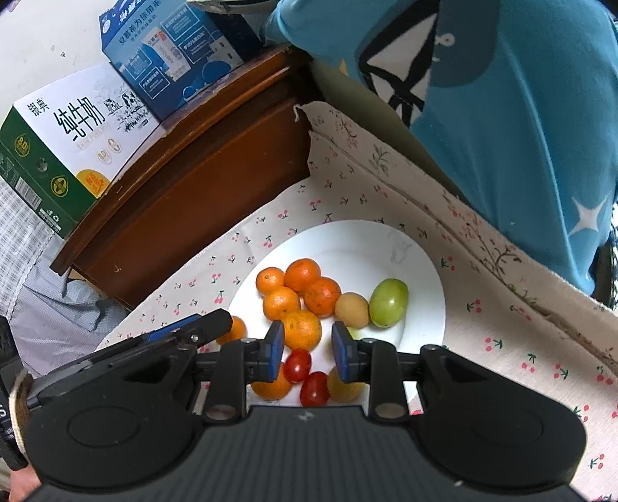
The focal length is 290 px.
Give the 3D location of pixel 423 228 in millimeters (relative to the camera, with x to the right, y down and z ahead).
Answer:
(97, -26, 221)

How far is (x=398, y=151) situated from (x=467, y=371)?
0.526 ft

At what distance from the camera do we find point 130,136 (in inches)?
16.30

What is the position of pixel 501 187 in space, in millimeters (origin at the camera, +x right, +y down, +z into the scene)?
(86, -33, 102)

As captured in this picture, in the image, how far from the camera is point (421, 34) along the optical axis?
8.4 cm

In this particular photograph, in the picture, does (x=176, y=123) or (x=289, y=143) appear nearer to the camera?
(x=176, y=123)

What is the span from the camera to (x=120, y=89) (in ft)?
1.347

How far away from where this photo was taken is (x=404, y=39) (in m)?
0.097

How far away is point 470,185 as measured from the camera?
124mm

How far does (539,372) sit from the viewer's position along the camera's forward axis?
0.127m

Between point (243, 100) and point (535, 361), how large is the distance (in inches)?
14.18

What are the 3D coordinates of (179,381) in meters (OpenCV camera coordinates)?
(-0.034, 0.033, 0.068)

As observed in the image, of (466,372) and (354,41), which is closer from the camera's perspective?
(466,372)

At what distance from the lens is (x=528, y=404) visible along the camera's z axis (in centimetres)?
4.8

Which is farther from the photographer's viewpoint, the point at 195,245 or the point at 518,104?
the point at 195,245

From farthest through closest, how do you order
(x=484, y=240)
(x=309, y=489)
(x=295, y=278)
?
(x=295, y=278), (x=484, y=240), (x=309, y=489)

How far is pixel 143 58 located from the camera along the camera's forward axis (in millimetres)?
386

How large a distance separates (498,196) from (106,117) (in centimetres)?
53.8

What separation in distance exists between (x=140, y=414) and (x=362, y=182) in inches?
10.61

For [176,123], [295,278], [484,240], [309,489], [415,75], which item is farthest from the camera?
[176,123]

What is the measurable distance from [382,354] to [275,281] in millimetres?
184

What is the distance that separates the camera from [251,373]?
0.314 ft

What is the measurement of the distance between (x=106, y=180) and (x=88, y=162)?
1.57 inches
